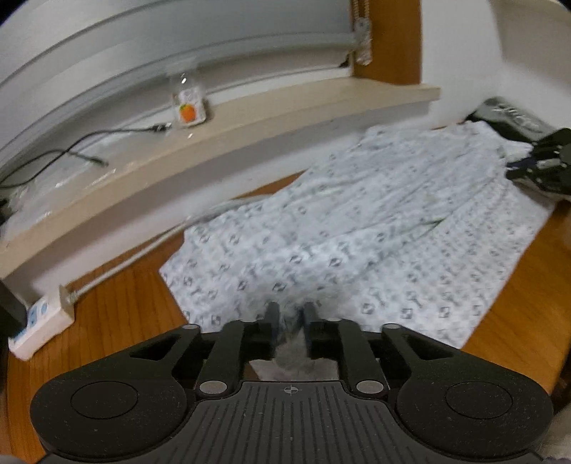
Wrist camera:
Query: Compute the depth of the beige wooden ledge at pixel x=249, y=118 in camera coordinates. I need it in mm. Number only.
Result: 284
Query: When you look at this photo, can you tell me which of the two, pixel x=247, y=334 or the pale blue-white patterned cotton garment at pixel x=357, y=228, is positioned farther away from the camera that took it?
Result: pale blue-white patterned cotton garment at pixel x=357, y=228
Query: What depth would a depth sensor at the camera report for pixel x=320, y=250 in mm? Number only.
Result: 262
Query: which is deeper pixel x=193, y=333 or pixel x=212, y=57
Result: pixel x=212, y=57
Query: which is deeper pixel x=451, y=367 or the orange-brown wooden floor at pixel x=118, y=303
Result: orange-brown wooden floor at pixel x=118, y=303
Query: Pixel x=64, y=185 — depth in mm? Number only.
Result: 230
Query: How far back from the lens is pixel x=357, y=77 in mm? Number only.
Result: 427
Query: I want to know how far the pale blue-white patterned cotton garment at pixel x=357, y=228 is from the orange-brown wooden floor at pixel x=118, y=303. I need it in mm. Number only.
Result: 276
